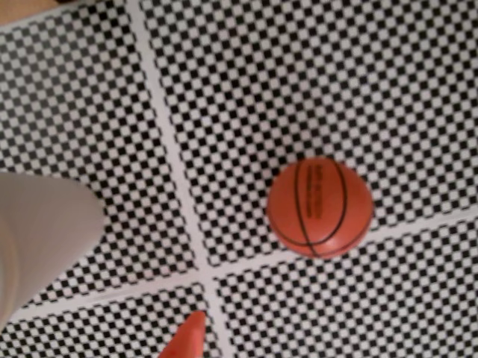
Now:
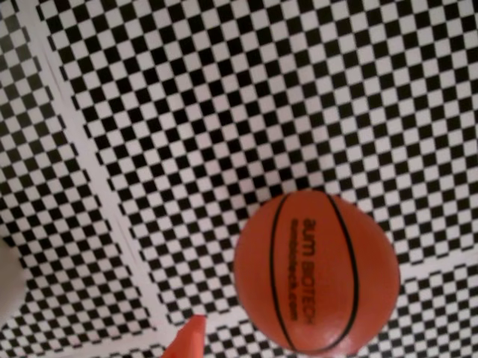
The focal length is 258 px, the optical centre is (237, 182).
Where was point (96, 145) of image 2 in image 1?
[175, 126]
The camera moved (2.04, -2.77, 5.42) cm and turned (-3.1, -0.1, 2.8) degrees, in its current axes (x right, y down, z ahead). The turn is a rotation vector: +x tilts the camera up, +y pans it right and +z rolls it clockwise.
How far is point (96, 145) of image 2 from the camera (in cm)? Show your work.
In image 1: (175, 126)
Lens distortion: small
Without the rotation = (175, 126) rotated by (3.1, 0.1, -2.8) degrees = (172, 114)
Disparity in x = 172 - 96 = 76 px
Pixels from centre = 172 - 237 = -65 px
Depth = (focal length × move right - pixels from centre × move ahead) / disparity = (258 × 2.04 - (-65) × 5.42) / 76 = (526.32 - (-352.3)) / 76 = 878.62 / 76 = 11.6 cm
